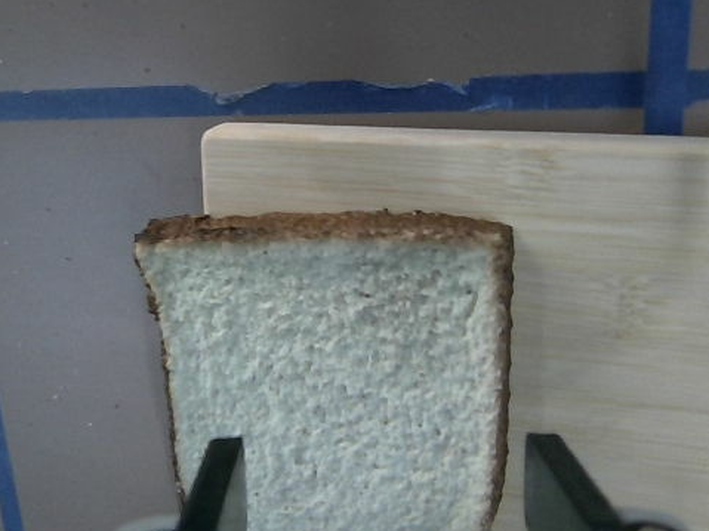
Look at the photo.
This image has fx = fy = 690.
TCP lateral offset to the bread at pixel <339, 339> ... 1.0cm to the left
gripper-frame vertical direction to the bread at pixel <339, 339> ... up
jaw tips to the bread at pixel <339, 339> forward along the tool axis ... 3.2cm
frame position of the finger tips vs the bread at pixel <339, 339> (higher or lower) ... lower
